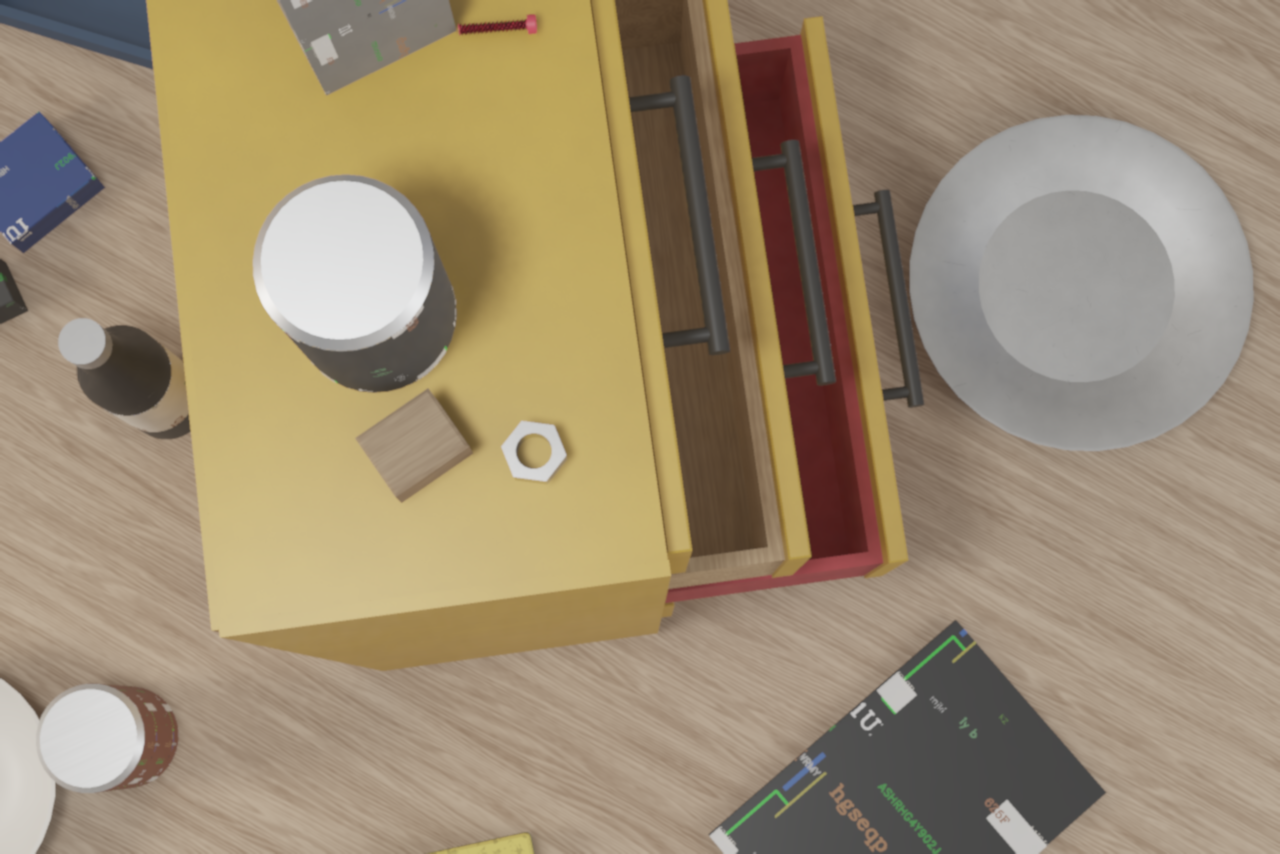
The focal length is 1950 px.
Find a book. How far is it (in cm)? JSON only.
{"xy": [923, 770], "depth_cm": 142.2}
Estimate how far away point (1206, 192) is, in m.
1.479
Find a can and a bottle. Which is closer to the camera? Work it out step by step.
Can: at (356, 282), depth ≈ 79.1 cm
Bottle: at (129, 376), depth ≈ 130.3 cm
Compare the depths: 79.1 < 130.3
Answer: can
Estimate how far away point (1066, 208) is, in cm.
149.1
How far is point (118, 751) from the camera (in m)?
1.324
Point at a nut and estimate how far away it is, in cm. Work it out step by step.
Pixel: (525, 434)
Opposite edges: (522, 421), (547, 484)
Size in the image = √((547 − 522)² + (484 − 421)²) = 68 px
True size ≈ 3.1 cm
Depth = focal length × true size / size in the image = 1950 × 3.1 / 68 = 88.9 cm
